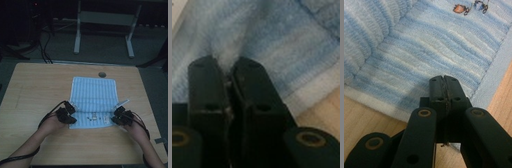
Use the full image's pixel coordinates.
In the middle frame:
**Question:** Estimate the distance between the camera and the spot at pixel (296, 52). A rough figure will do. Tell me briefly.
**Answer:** Looks like 0.10 m.

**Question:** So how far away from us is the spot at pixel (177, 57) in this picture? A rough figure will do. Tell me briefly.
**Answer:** That's 0.09 m.

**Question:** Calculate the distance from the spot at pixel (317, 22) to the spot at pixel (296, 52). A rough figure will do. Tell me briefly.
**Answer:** 0.01 m

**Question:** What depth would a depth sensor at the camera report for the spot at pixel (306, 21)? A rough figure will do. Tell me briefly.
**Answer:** I'd estimate 0.10 m.

